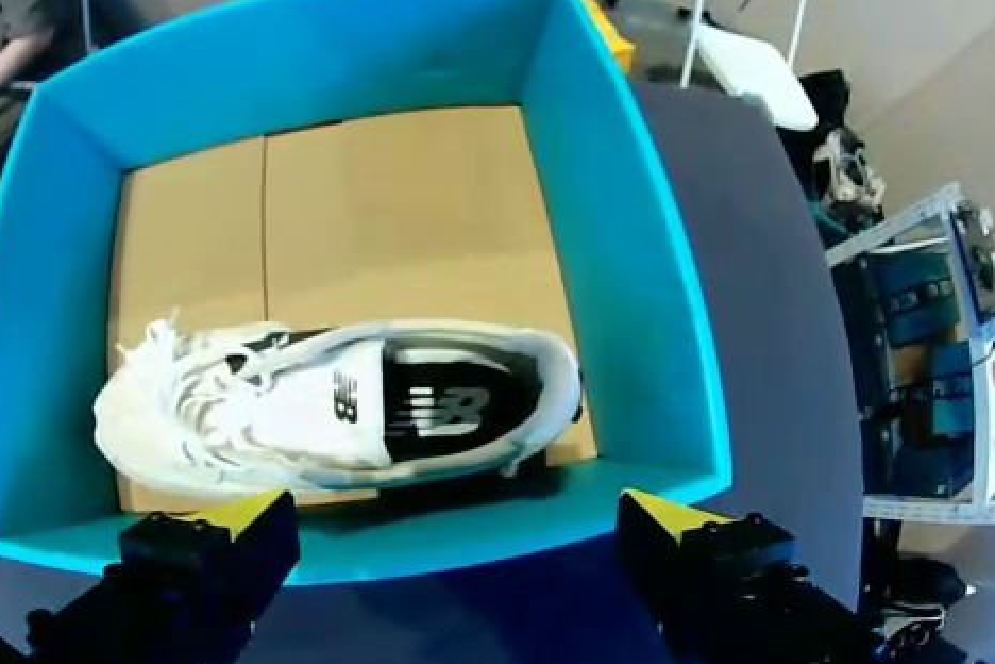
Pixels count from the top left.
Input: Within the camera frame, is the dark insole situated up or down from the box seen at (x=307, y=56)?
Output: down
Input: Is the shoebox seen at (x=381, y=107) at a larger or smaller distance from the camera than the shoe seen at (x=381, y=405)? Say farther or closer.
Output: farther
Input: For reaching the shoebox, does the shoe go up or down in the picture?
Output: up
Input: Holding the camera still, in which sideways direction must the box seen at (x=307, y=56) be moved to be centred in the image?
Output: right
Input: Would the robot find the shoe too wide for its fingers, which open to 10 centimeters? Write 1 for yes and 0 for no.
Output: 0
